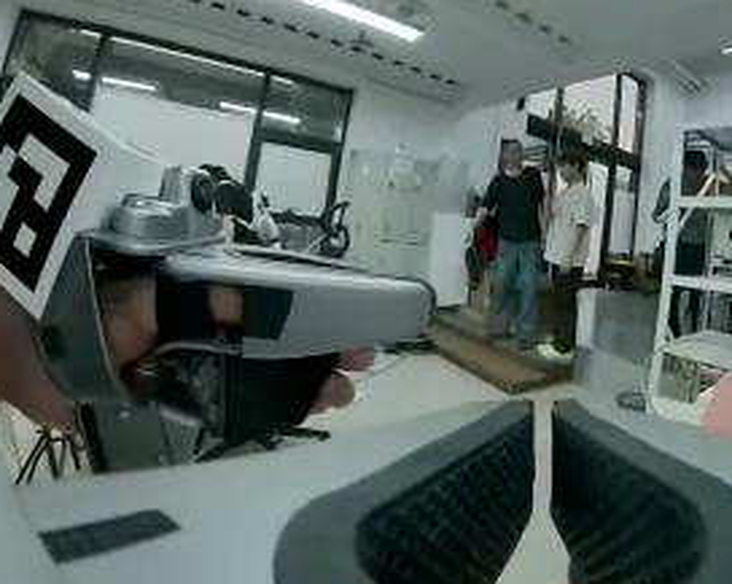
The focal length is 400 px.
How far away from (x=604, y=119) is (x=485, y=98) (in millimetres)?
3172

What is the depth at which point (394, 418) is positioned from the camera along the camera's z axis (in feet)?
8.599

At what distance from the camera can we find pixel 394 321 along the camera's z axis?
0.175 meters

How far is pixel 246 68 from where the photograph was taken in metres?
4.374

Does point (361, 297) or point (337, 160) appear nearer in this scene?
point (361, 297)

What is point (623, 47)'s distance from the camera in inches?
95.94

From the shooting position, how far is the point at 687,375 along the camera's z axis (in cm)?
210.9

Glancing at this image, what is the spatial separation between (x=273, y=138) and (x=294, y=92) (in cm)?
58.2

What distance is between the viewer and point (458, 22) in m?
3.071

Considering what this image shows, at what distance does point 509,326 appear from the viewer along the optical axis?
149.42 inches

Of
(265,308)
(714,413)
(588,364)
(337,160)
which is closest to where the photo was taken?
(265,308)

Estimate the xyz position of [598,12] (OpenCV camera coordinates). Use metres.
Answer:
(1.599, -2.106, 2.237)

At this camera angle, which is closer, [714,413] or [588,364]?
[714,413]

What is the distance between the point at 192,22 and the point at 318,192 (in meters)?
2.269

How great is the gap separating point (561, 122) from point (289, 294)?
675.7cm

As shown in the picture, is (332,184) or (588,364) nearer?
(588,364)

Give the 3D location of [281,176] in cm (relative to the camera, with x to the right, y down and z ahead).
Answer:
(-99.5, -125.9, 474.3)

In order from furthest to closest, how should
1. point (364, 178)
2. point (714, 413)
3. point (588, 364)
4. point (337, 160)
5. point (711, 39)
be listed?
point (337, 160)
point (364, 178)
point (588, 364)
point (711, 39)
point (714, 413)

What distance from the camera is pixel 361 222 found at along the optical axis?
14.175 ft

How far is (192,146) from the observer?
4424mm

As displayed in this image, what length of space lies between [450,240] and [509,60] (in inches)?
85.28

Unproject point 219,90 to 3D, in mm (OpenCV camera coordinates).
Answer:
(-1729, -2080, 4366)

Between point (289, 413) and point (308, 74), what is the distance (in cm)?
498.9
